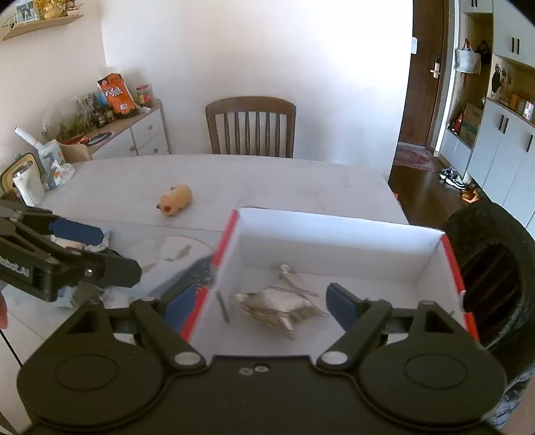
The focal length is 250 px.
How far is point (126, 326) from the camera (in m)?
0.076
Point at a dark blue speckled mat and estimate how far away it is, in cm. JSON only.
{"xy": [197, 268], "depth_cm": 37.5}
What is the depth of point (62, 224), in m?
0.172
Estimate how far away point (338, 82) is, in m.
0.987
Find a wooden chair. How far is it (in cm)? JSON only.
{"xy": [251, 126], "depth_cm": 119.9}
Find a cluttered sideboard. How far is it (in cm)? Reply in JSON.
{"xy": [134, 130], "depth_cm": 98.8}
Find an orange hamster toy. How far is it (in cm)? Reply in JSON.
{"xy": [176, 200], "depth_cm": 45.3}
